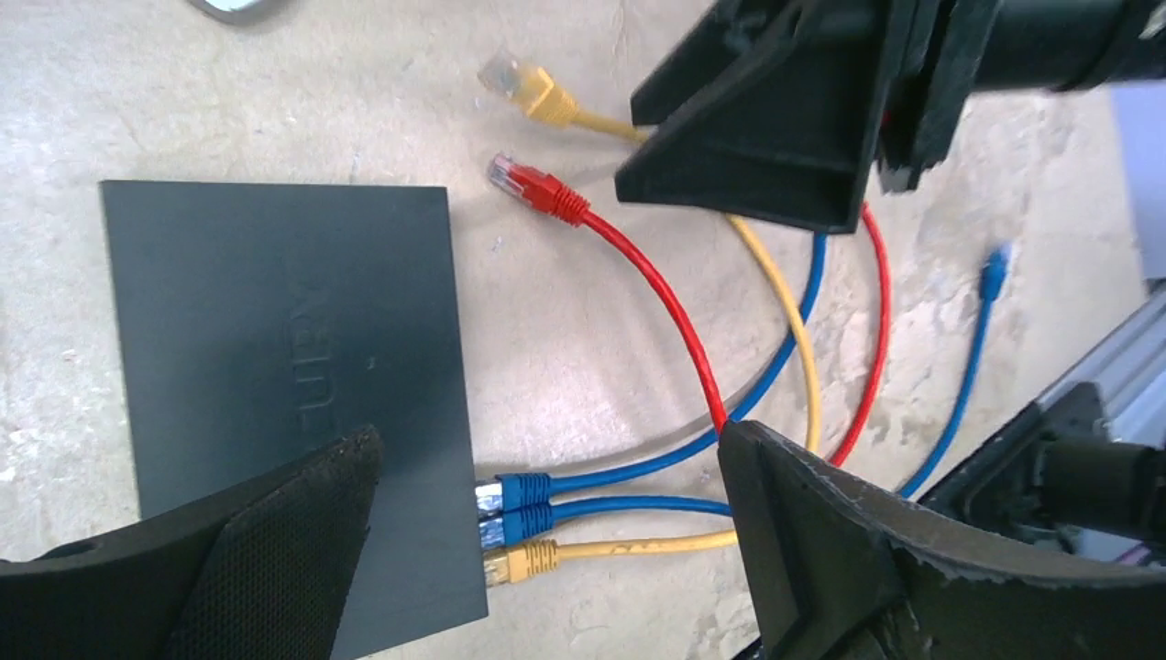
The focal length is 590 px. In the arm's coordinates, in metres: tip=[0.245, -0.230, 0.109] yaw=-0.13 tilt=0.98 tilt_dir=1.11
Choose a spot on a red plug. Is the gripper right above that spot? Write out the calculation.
Red plug: pixel (547, 195)
Spot straight below the gripper: (476, 412)
Error right in the picture ≈ 0.030 m
Error up in the picture ≈ 0.087 m
Picture right, in the arm's axes = (cos(yaw), sin(yaw)) = (cos(-0.13), sin(-0.13)) = (0.992, -0.130)
Picture up, in the arm's axes = (-sin(yaw), cos(yaw)) = (0.130, 0.992)
Move = error right × picture right + error up × picture up = 0.030 × (0.992, -0.130) + 0.087 × (0.130, 0.992) = (0.041, 0.082) m
New position = tip + move = (0.245, -0.230) + (0.041, 0.082) = (0.286, -0.148) m
Distance to move = √(0.041² + 0.082²) = 0.092 m
Lined up (within 0.02 m)? 0.092 ≥ 0.02, so no
